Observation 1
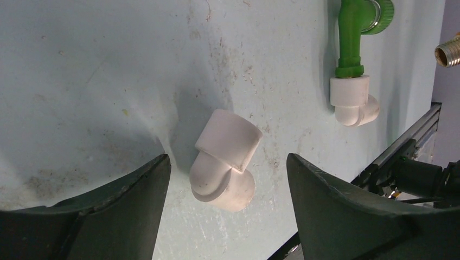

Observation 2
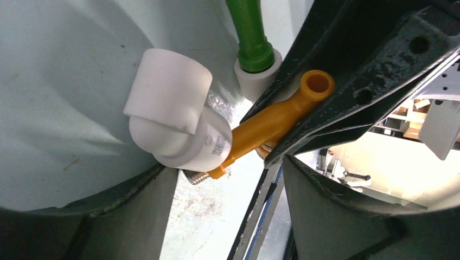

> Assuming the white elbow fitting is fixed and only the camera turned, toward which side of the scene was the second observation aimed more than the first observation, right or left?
right
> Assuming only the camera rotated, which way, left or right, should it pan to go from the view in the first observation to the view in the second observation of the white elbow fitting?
right
